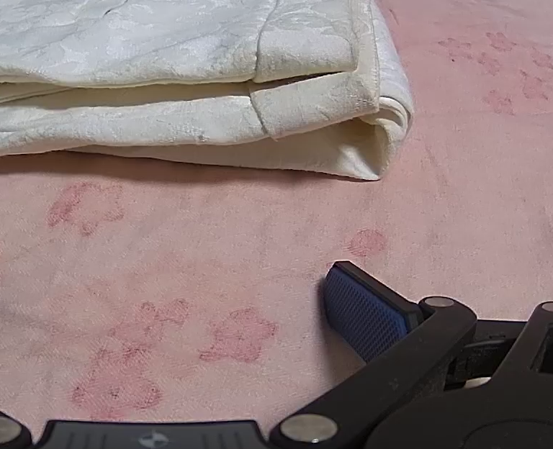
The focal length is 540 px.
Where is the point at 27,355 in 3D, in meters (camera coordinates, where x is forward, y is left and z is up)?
(0.118, 0.058, -0.033)

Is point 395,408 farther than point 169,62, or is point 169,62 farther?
point 169,62

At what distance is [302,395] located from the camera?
0.12 m

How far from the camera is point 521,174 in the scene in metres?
0.19

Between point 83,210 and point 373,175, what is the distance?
0.309 feet

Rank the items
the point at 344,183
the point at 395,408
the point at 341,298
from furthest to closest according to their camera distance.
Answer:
the point at 344,183 > the point at 341,298 > the point at 395,408

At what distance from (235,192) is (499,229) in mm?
88

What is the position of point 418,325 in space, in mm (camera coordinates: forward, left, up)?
(89, -25, -17)

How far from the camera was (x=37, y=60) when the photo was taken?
0.490 feet

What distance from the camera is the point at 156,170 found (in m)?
0.17

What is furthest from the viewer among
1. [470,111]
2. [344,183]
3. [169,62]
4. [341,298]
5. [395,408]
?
[470,111]

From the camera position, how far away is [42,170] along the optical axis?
0.16 meters

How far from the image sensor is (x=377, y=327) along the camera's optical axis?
0.10 m

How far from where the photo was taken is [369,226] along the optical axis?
164 millimetres

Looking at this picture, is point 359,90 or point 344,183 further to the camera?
point 344,183

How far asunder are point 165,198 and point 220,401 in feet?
0.22

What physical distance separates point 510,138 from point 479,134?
15mm

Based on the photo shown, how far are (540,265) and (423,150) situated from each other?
0.203ft

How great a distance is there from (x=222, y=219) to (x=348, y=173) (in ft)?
0.15

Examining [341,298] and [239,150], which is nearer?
[341,298]

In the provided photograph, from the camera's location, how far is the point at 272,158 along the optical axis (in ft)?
0.55

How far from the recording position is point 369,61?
0.523 feet

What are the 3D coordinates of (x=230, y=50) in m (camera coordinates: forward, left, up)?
(0.156, 0.013, 0.052)
